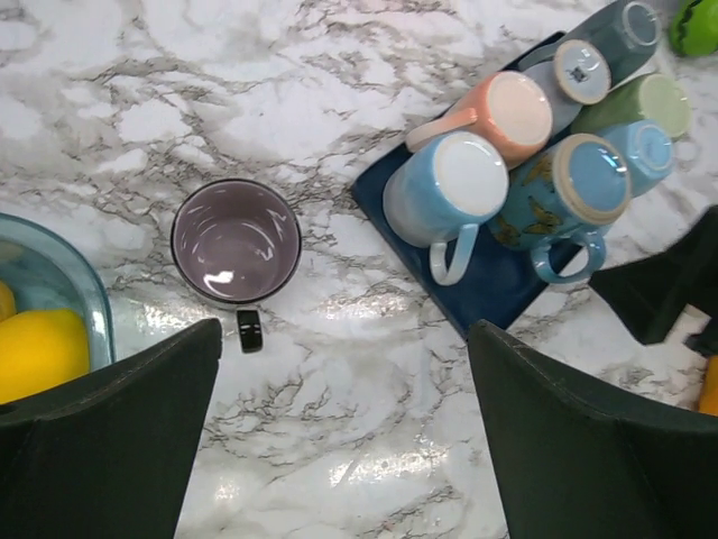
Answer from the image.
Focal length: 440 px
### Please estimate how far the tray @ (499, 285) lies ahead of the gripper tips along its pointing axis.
20.7 centimeters

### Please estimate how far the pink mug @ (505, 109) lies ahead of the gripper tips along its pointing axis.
28.2 centimeters

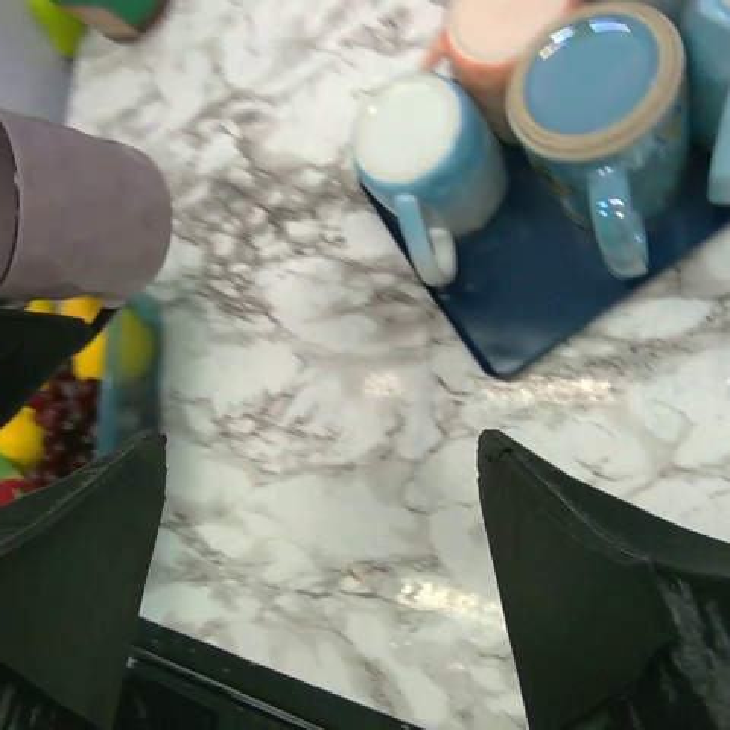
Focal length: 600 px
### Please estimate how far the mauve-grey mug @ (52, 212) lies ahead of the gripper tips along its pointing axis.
14.1 centimeters

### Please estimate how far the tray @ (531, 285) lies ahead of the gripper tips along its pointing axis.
22.6 centimeters

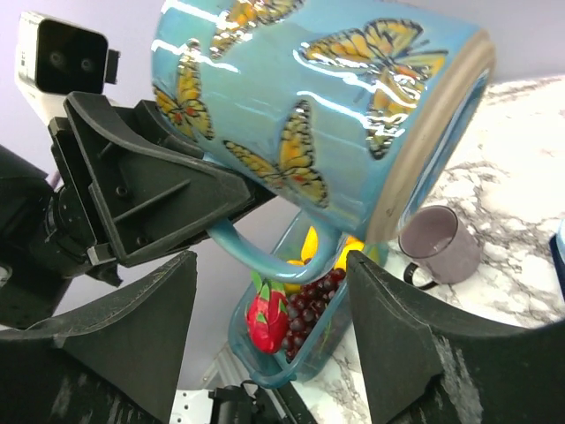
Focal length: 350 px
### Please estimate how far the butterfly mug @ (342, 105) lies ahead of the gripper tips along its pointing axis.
0.7 centimeters

